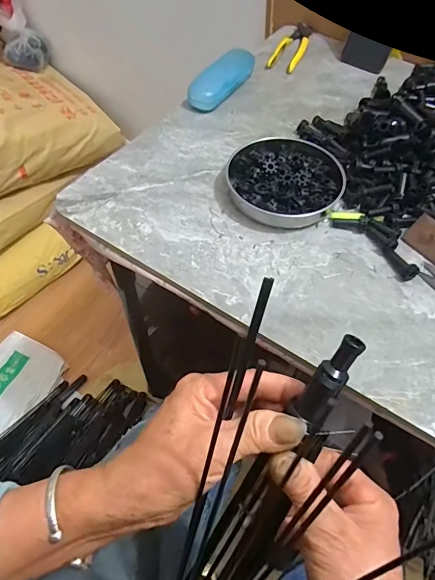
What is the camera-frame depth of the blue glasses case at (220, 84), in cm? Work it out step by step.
Edge pixels: (190, 106), (250, 53)
Actual size across the view ≈ 12.4 cm
Size in pixels = √((250 - 190)² + (106 - 53)²) = 80 px
Focal length ≈ 400 px
Depth = focal length × actual size / size in pixels = 400 × 12.4 / 80 = 62.0 cm
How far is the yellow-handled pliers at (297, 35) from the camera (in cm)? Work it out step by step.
Edge pixels: (299, 22), (270, 68)
Actual size across the view ≈ 9.5 cm
Size in pixels = √((299 - 270)² + (68 - 22)²) = 54 px
Depth = focal length × actual size / size in pixels = 400 × 9.5 / 54 = 70.4 cm
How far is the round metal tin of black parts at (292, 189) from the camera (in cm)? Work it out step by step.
Edge pixels: (226, 182), (346, 182)
Actual size across the view ≈ 14.7 cm
Size in pixels = 346 - 226 = 120 px
Depth = focal length × actual size / size in pixels = 400 × 14.7 / 120 = 49.0 cm
